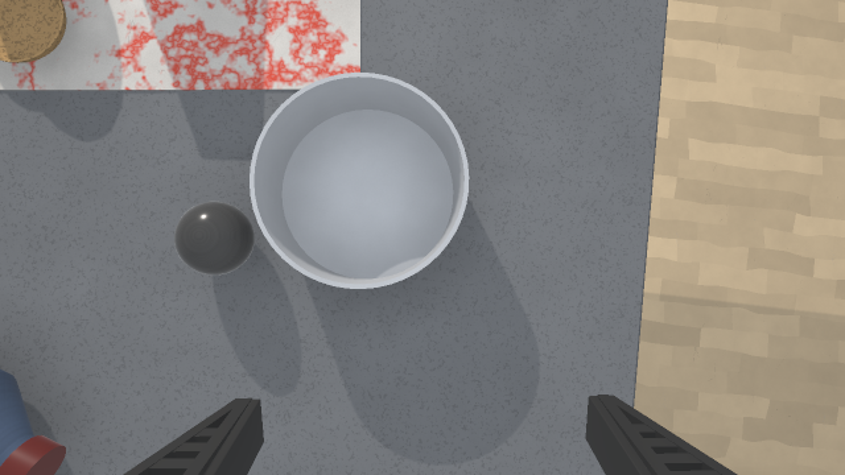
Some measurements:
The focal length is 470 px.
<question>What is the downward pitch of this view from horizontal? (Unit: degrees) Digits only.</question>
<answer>86</answer>
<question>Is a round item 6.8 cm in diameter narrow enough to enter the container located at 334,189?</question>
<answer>yes</answer>
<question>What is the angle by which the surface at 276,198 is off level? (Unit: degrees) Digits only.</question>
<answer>85</answer>
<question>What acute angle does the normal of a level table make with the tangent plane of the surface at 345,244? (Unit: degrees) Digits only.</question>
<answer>90</answer>
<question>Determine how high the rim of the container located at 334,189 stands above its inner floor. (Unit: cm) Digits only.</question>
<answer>4.6</answer>
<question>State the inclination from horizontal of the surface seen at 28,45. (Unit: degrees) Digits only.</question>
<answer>0</answer>
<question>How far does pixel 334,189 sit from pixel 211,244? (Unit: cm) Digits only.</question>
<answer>7.9</answer>
